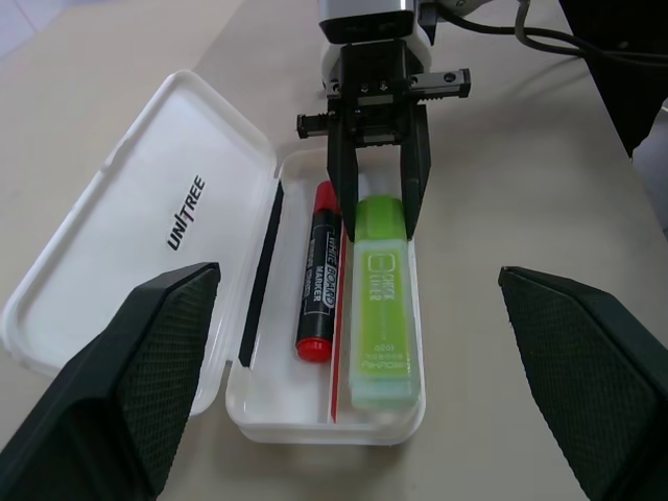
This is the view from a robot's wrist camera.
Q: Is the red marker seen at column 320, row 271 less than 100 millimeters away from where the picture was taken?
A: no
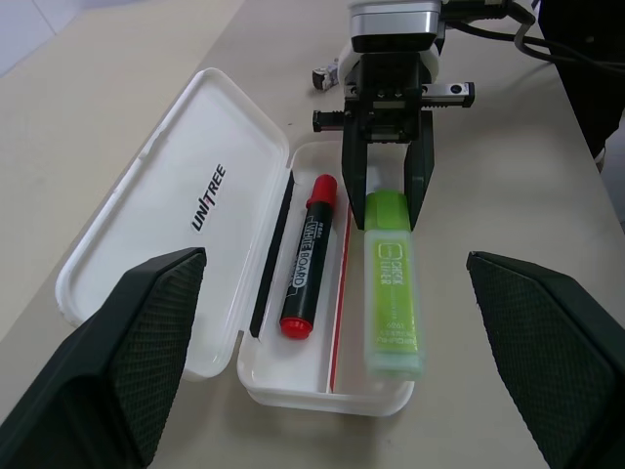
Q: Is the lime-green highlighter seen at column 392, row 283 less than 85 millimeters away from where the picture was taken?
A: no
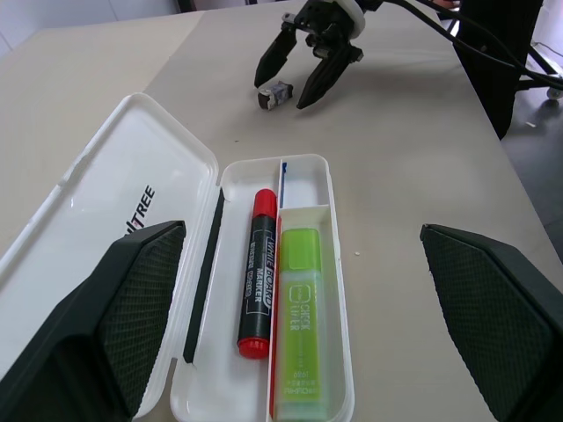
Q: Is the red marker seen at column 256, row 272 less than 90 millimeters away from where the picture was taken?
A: no
